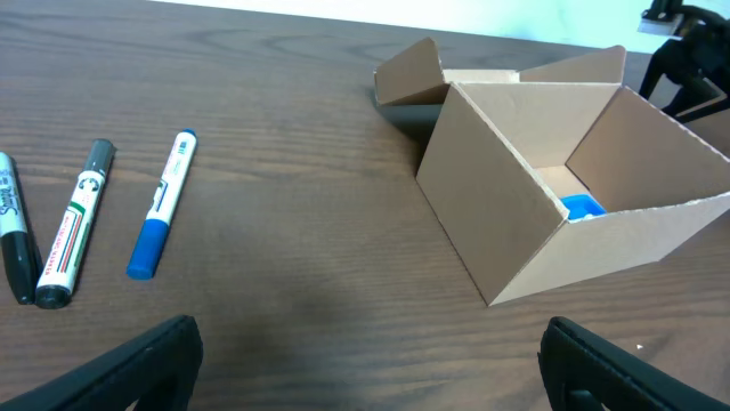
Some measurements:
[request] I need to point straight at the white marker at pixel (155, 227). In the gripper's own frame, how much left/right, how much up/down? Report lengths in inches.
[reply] The gripper should go 5.5 inches left and 1.8 inches down.
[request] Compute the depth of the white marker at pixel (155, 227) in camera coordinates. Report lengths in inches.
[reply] Roughly 9.5 inches from the viewpoint.
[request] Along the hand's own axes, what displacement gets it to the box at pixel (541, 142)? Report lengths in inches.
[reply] The fingertips will meet the box at pixel (541, 142) after a gripper-frame move of 6.9 inches right, 1.3 inches down and 11.5 inches forward.
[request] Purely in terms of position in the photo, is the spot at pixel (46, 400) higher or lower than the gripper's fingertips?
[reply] The spot at pixel (46, 400) is lower in the photo.
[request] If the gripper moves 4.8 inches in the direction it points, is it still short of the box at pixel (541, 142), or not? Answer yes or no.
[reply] yes
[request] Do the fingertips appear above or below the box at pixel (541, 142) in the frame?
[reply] In the frame, the fingertips are below the box at pixel (541, 142).
